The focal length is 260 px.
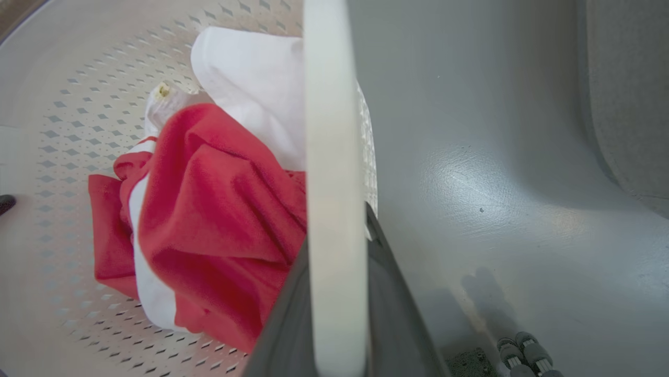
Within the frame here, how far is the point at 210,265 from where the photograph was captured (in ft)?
0.475
